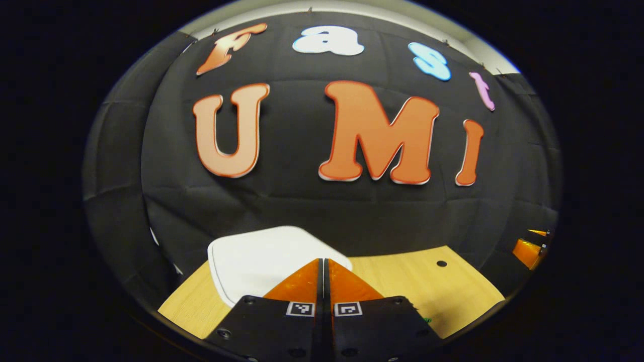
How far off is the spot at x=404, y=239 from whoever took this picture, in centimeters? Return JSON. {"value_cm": 58}
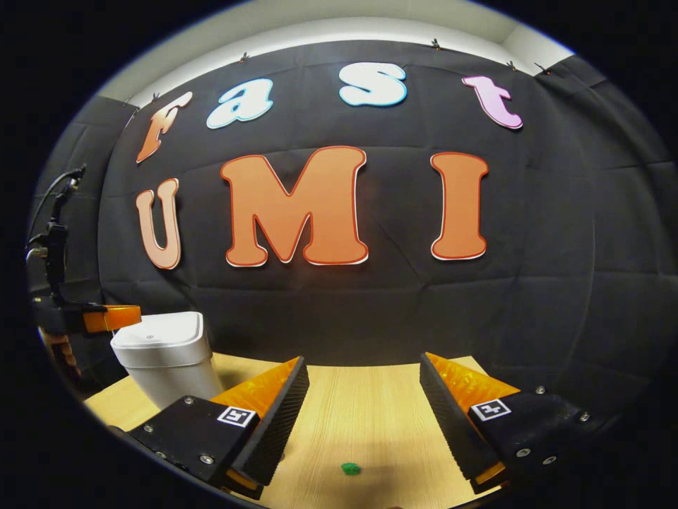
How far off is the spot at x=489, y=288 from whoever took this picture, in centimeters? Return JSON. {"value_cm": 44}
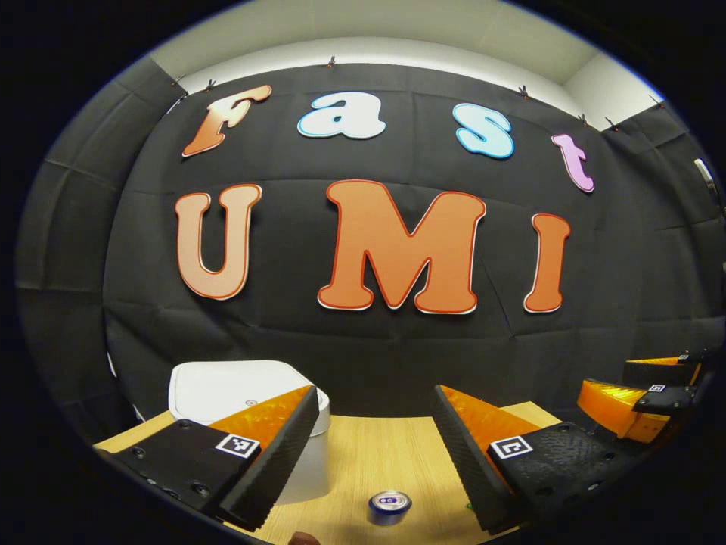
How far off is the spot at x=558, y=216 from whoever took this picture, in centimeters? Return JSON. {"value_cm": 49}
